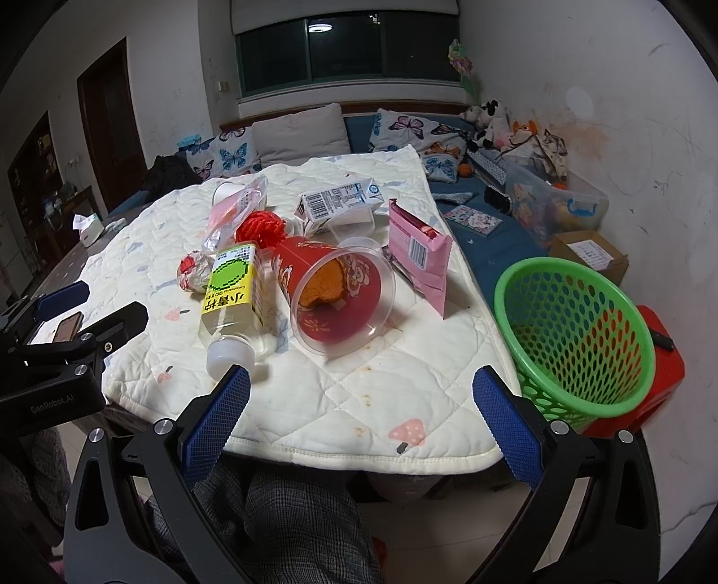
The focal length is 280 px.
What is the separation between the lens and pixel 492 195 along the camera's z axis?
1.11 metres

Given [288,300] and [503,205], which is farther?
[503,205]

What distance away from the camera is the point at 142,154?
1629mm

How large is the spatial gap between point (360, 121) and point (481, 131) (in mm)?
769

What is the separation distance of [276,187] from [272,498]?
23.06 inches

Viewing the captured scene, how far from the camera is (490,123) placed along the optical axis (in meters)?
1.32

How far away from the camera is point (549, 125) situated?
0.94 meters

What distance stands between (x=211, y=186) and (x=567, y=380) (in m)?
0.99

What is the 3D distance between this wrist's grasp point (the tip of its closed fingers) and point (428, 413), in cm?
9.1

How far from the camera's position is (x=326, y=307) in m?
0.26

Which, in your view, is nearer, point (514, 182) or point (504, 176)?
point (514, 182)

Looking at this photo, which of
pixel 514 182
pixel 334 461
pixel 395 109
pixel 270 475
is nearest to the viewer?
pixel 334 461

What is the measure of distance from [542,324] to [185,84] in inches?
98.22

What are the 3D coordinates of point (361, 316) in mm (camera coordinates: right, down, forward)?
(0, 24, 251)

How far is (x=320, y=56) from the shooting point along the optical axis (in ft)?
5.95

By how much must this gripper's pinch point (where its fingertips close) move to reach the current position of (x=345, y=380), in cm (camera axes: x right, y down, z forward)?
(-1.4, 3.4, 7.9)

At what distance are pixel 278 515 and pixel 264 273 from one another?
10.79 inches

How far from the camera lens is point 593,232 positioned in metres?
0.77

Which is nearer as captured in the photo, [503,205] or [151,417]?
[151,417]

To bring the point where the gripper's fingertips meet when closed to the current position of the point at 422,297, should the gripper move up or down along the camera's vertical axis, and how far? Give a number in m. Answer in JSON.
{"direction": "up", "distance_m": 0.029}

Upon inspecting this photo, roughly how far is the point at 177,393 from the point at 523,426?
25.7 centimetres

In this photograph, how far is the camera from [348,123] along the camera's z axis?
1536 mm

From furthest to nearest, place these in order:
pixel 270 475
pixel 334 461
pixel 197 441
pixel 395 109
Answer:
pixel 395 109, pixel 270 475, pixel 334 461, pixel 197 441

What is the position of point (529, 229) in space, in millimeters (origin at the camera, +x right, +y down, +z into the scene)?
(656, -234, 920)

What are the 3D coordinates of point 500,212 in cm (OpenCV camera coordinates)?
(60.9, -34.1, 107.6)

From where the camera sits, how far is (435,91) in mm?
1892

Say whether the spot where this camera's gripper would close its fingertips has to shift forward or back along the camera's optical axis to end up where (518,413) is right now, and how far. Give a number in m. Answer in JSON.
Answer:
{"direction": "back", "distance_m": 0.058}
